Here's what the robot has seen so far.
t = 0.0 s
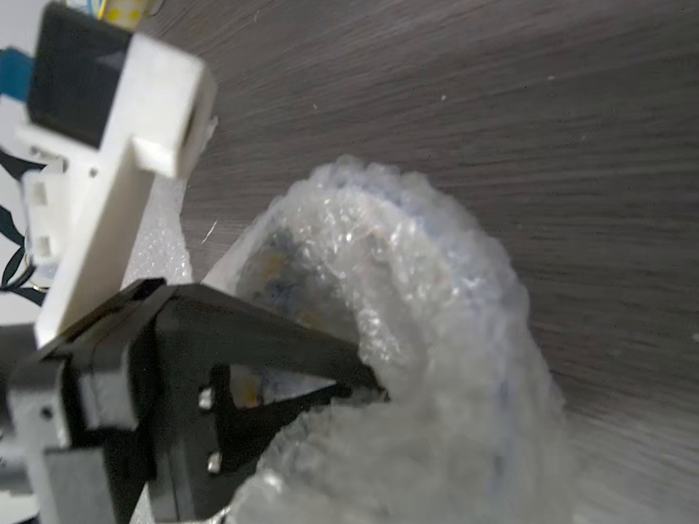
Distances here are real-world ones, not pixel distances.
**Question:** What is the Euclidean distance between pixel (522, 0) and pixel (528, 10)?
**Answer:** Around 4 mm.

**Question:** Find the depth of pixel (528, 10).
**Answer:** Around 148 mm.

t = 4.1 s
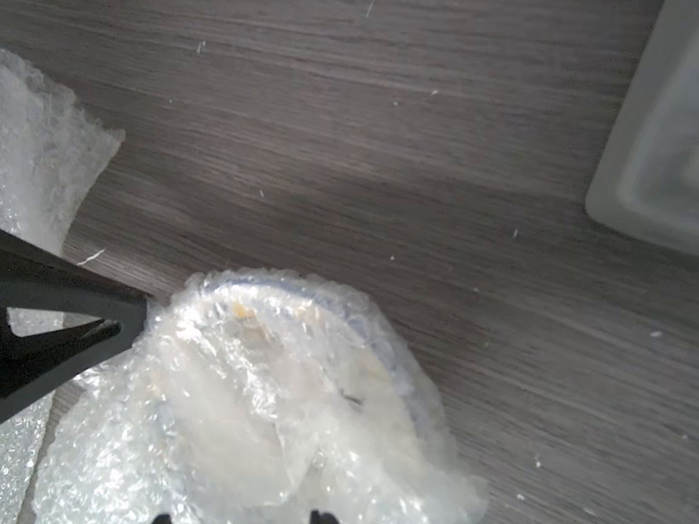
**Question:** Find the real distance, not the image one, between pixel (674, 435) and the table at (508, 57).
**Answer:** Around 135 mm.

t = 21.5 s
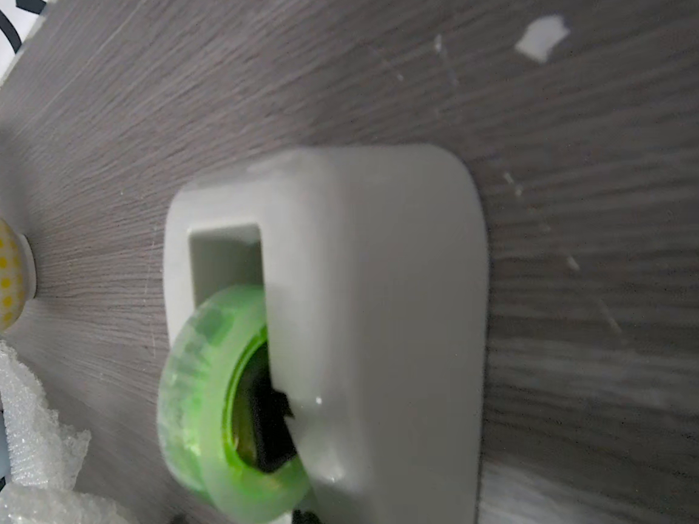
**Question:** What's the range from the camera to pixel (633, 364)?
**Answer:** Around 87 mm.

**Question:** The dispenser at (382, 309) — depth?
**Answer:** Around 71 mm.

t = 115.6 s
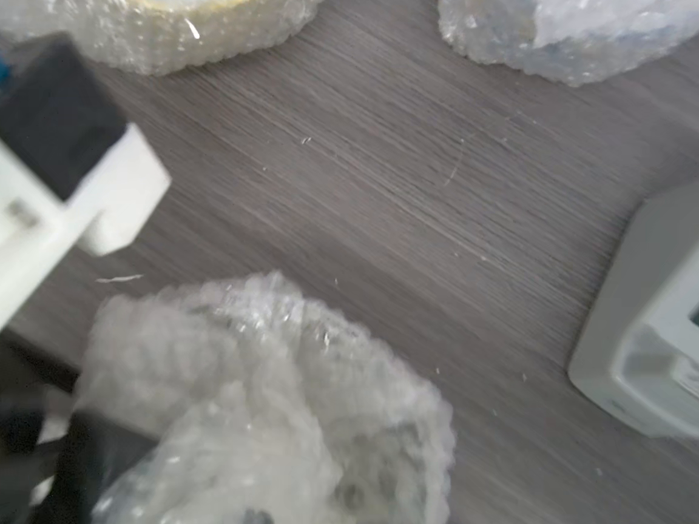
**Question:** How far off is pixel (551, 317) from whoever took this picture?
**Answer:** Around 232 mm.

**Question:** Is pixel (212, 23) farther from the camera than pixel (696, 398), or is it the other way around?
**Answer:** Pixel (696, 398).

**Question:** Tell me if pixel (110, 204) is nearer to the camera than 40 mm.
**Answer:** Nope.

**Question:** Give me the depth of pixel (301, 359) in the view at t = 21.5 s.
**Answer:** Around 66 mm.

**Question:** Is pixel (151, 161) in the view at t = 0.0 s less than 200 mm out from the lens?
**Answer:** Yep.

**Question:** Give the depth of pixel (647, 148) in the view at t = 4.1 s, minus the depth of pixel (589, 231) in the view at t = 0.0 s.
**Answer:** 27 mm.

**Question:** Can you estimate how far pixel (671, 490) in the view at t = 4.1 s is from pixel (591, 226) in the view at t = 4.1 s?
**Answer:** Around 88 mm.

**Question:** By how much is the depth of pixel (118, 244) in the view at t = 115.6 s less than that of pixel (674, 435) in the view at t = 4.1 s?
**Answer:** 65 mm.

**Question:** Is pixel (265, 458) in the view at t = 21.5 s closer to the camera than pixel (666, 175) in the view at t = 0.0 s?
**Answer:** Yep.

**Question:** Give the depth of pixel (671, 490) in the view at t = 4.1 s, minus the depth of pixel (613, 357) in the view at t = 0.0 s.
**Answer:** 30 mm.

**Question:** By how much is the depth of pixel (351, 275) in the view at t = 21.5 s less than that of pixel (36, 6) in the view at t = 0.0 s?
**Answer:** 475 mm.

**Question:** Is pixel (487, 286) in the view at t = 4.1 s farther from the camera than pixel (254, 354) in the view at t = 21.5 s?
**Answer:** Yep.

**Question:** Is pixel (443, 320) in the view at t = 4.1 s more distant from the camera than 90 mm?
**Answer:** Yep.

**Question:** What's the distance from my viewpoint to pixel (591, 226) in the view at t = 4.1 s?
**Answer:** Around 167 mm.

